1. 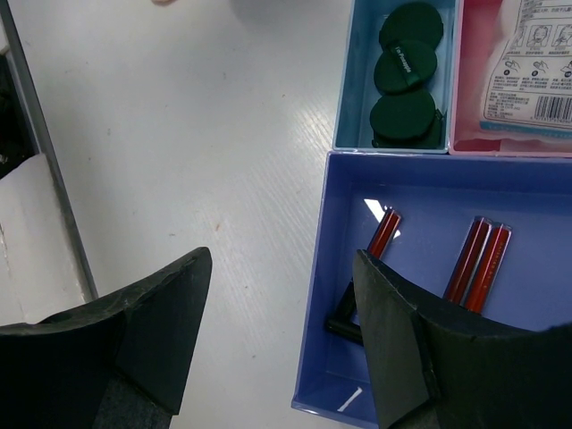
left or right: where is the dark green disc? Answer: right
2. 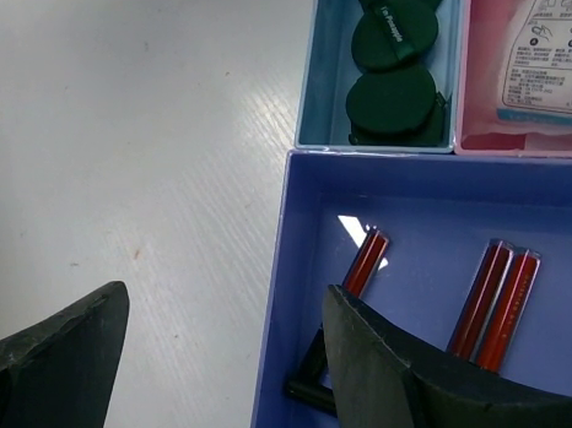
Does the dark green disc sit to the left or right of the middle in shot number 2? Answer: right
